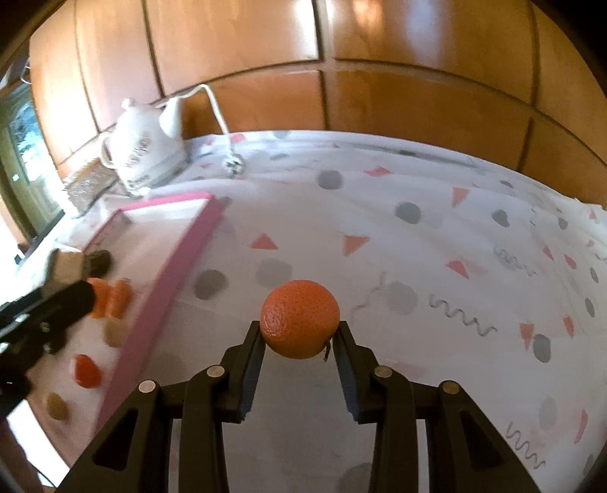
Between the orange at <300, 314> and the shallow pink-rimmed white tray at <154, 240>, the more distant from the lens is the shallow pink-rimmed white tray.
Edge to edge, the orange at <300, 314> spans 3.5 centimeters.
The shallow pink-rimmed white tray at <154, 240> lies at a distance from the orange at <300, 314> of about 22.6 centimeters.
